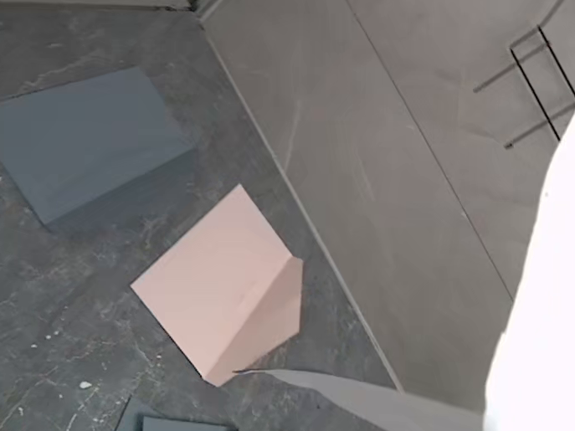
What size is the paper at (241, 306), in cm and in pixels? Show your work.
Real size ≈ 14.9 cm
Opposite edges: (185, 235), (274, 347)
Apparent size = √((274 - 185)² + (347 - 235)²) = 143 px
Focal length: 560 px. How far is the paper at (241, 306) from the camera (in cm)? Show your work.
Depth = focal length · real size / apparent size = 560 · 14.9 / 143 = 58.3 cm
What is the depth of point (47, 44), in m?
0.576
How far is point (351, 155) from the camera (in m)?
0.826
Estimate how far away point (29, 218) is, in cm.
48.1
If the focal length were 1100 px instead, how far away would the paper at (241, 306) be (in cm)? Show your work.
Depth = focal length · real size / apparent size = 1100 · 14.9 / 143 = 114.6 cm
